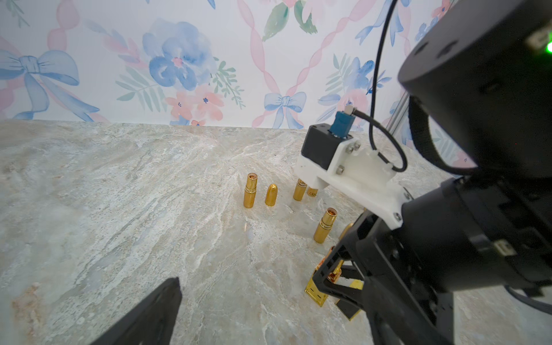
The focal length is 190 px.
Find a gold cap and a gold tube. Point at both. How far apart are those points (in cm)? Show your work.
Gold cap: pixel (273, 189), depth ≈ 33.8 cm
Gold tube: pixel (328, 218), depth ≈ 28.3 cm
Gap across the image ≈ 8.8 cm
Depth gap = 33.8 − 28.3 = 5.5 cm
Total distance = √(gap across the image² + depth gap²) = √(8.8² + 5.5²) = 10.4 cm
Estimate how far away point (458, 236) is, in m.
0.10
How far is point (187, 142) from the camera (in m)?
0.46
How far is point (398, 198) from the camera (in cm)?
14.9
